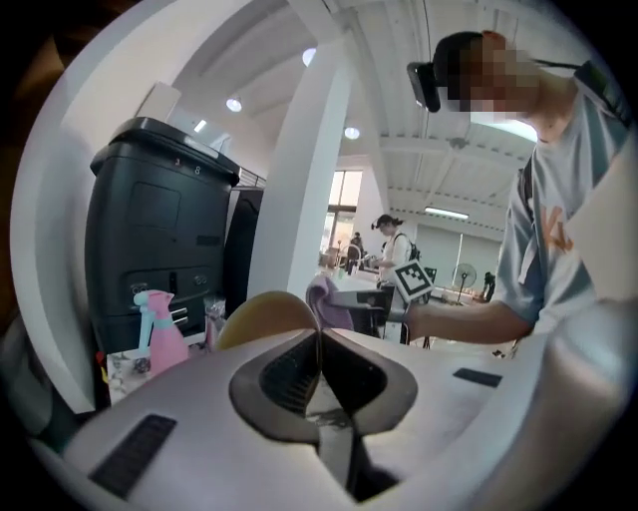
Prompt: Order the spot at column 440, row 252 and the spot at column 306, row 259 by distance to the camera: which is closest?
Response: The spot at column 306, row 259.

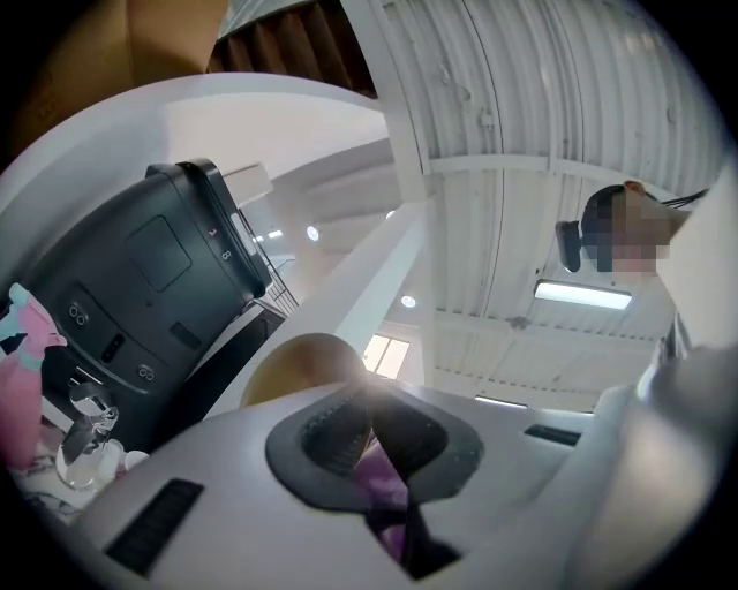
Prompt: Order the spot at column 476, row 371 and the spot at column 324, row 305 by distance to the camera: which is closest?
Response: The spot at column 324, row 305.

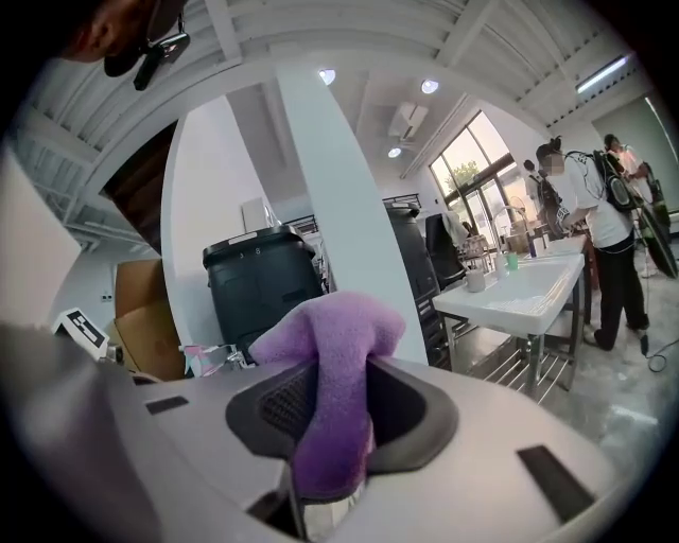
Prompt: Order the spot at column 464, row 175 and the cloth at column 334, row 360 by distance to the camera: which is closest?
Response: The cloth at column 334, row 360.

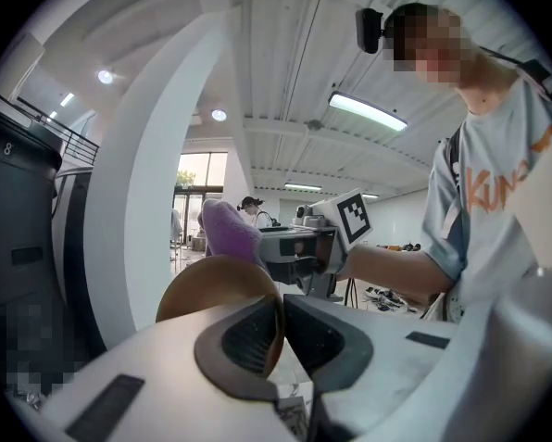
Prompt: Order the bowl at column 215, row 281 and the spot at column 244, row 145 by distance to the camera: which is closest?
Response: The bowl at column 215, row 281.

